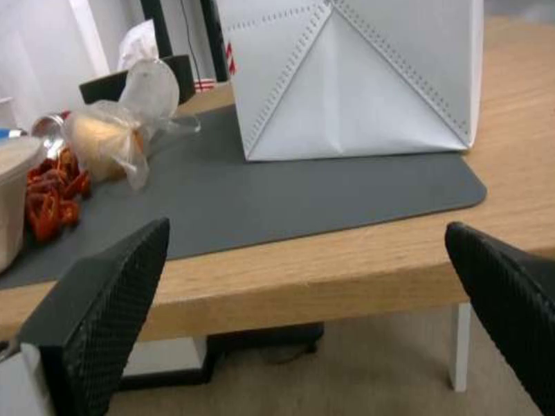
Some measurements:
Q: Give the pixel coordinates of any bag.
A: (351, 67)
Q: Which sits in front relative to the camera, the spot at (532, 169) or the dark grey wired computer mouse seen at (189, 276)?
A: not in the image
